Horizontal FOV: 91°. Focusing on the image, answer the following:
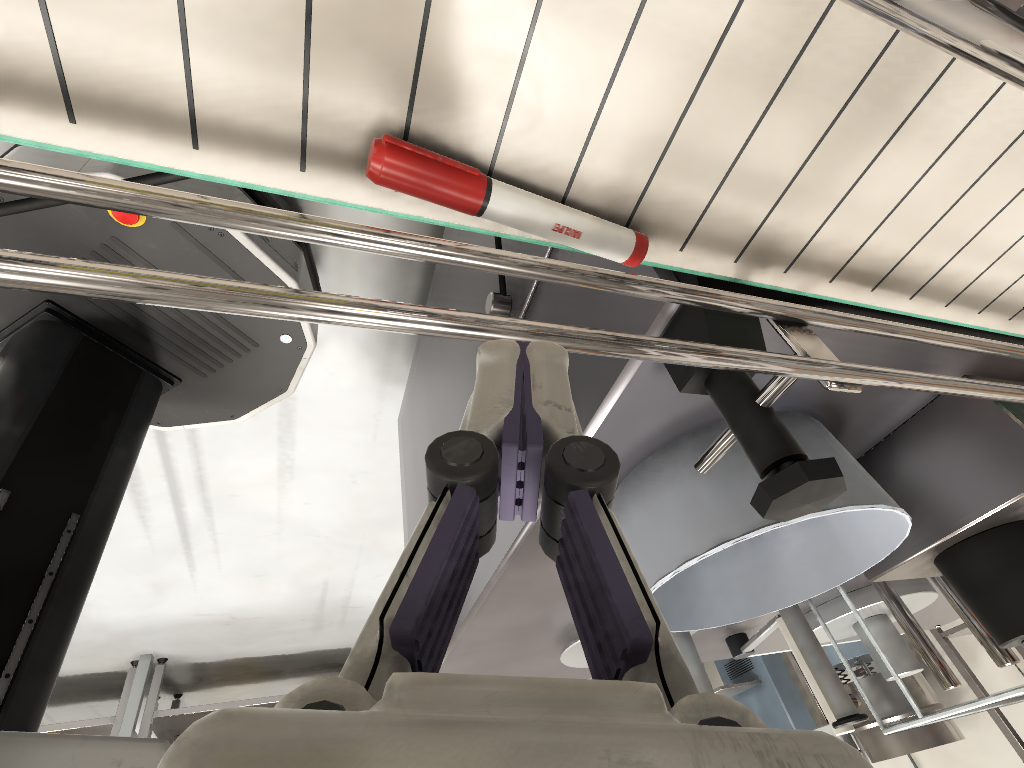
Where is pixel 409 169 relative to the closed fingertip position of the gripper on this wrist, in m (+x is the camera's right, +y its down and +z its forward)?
(-0.043, -0.089, 0.062)

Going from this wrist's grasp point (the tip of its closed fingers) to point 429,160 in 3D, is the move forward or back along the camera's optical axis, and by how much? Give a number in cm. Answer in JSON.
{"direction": "forward", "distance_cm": 6.5}

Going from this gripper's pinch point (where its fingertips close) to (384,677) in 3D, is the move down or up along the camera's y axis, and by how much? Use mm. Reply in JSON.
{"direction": "down", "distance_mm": 37}

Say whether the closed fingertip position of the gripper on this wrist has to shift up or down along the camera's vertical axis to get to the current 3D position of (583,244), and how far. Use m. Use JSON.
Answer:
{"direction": "up", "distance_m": 0.072}

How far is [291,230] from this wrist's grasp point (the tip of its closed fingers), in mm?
108

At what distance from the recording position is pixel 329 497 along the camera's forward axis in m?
1.803

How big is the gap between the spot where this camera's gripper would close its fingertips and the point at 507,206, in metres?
0.116

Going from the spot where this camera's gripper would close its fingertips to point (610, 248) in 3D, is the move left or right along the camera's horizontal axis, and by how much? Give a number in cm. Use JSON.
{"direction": "right", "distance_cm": 4.5}

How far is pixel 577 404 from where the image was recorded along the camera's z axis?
0.425 m

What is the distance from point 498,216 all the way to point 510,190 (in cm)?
1.2

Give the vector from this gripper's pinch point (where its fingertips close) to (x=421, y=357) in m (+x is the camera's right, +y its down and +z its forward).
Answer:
(-0.195, -0.062, 0.941)

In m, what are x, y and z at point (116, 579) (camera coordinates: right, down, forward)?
(-1.502, 0.742, 1.922)

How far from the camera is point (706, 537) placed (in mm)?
378

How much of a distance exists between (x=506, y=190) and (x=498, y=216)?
0.037ft

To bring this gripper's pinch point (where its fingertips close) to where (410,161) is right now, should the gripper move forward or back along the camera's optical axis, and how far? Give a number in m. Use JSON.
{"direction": "forward", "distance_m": 0.062}

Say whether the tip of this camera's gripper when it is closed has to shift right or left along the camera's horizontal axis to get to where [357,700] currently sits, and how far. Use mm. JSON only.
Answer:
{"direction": "left", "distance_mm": 22}

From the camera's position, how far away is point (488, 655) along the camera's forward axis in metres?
0.790

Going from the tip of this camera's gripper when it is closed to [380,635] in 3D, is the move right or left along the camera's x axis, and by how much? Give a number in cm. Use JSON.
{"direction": "left", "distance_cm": 2.2}

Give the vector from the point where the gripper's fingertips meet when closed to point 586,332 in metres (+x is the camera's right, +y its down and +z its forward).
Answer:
(0.025, -0.024, 0.048)

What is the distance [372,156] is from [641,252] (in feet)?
0.433
